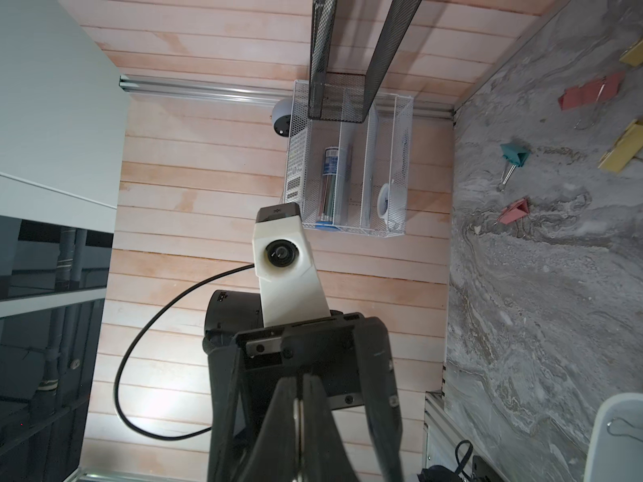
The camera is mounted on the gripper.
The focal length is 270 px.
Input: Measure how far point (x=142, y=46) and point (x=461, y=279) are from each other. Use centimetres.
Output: Best guess: 90.7 cm.
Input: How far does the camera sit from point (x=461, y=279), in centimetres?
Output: Point (x=461, y=279) sits about 65.0 cm away.
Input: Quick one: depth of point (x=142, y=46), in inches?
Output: 23.7 in from the camera.
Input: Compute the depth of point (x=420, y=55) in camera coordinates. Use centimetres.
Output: 63.1 cm or so.
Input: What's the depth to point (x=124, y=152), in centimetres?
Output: About 73.3 cm.
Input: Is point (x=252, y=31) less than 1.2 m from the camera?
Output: Yes
